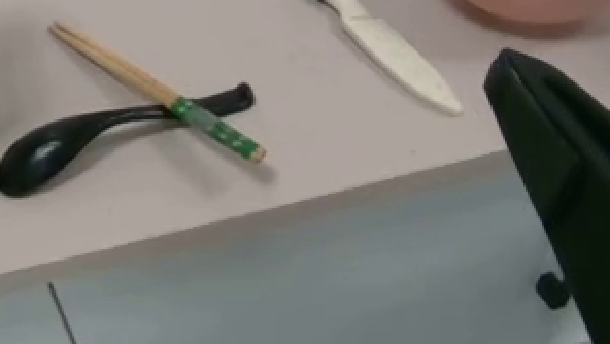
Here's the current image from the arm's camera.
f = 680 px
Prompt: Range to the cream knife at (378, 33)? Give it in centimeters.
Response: I'd estimate 46.5 centimeters.

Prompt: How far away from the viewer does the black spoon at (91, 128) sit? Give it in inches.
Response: Close to 15.0 inches.

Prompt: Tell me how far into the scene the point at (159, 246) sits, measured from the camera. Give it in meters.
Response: Around 0.360 meters.

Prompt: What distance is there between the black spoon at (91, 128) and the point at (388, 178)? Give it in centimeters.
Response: 17.2 centimeters or so.

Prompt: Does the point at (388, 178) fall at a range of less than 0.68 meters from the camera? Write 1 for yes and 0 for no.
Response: 1

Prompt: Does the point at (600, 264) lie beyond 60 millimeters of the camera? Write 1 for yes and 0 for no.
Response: 1

